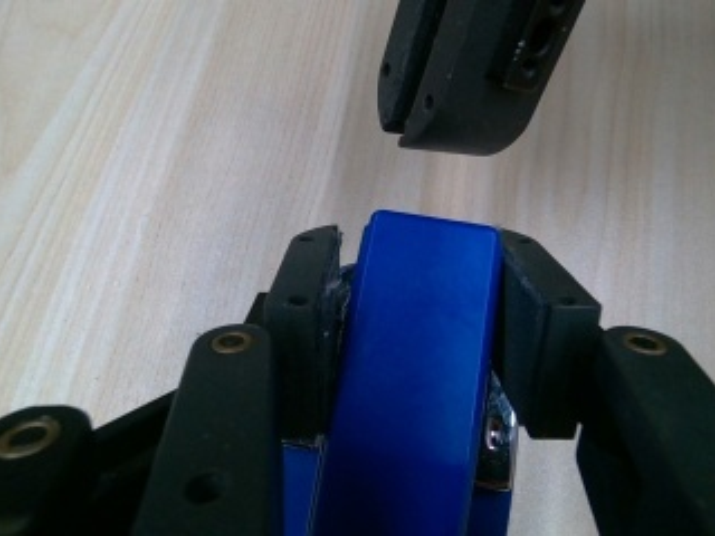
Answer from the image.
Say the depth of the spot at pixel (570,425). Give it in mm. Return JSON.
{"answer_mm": 75}
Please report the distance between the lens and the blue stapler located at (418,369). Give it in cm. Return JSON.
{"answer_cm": 6.9}
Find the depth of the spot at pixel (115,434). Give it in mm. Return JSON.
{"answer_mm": 65}
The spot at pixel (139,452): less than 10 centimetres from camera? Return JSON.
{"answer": true}
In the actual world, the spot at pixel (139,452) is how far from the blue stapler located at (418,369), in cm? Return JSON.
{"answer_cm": 4.0}
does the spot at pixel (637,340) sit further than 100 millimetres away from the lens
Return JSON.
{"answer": false}
